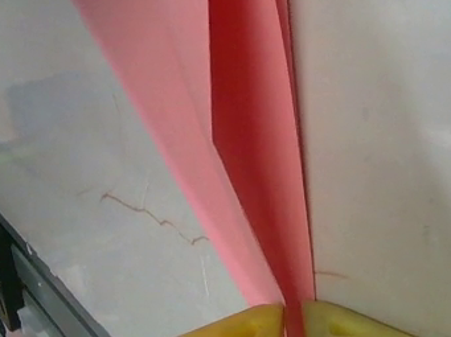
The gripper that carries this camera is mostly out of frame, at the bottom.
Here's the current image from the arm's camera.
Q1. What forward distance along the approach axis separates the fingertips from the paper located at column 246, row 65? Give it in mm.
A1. Approx. 12 millimetres.

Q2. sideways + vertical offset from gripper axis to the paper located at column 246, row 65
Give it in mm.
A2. 8 millimetres to the left, 46 millimetres up.

